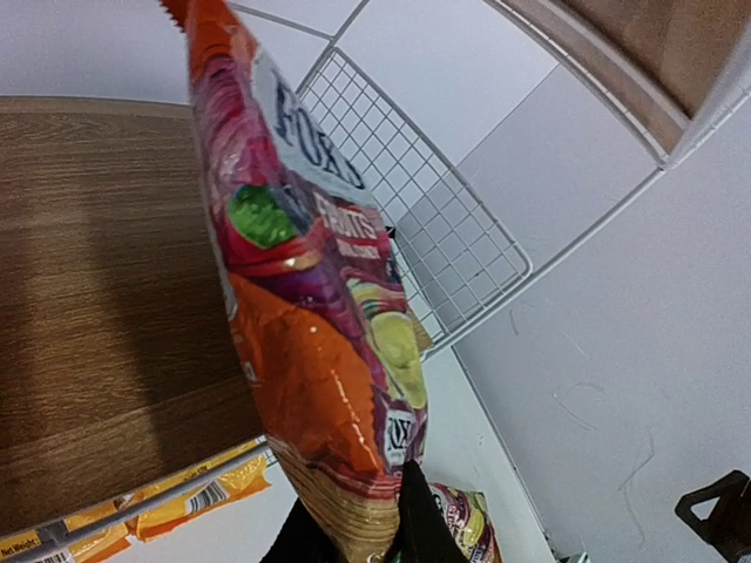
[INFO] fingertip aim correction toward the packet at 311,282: left by 0.8 centimetres, then up by 6.0 centimetres
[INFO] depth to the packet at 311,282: 6.1 centimetres
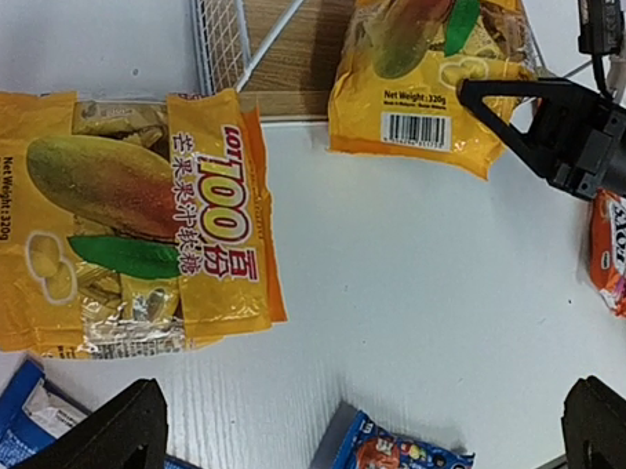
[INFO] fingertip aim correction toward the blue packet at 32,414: left by 17.9 centimetres, then down by 10.9 centimetres
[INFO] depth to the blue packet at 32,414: 18.4 centimetres
